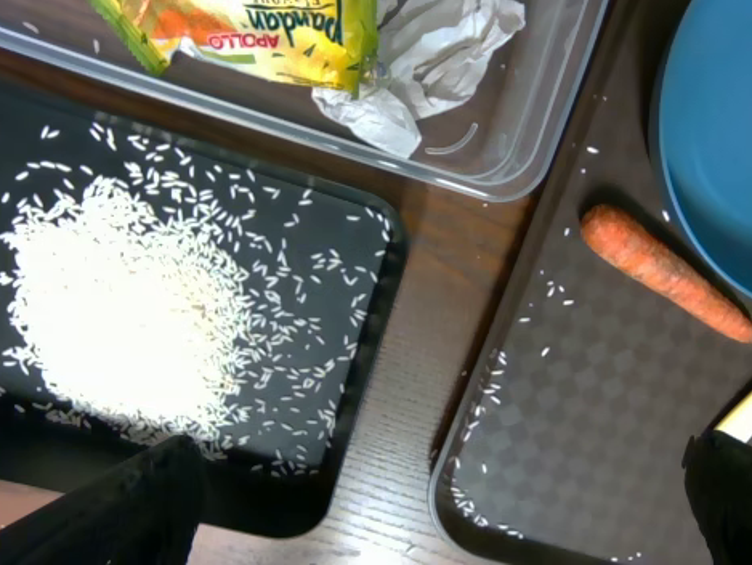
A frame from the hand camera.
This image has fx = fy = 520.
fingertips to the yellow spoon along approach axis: 17 cm.
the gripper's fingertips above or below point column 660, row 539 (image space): Above.
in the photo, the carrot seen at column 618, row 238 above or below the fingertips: Above.
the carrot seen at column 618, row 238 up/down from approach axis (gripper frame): 3 cm down.
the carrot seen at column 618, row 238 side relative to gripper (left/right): Right.
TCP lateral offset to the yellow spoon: 18 cm to the right.
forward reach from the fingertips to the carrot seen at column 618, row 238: 18 cm.
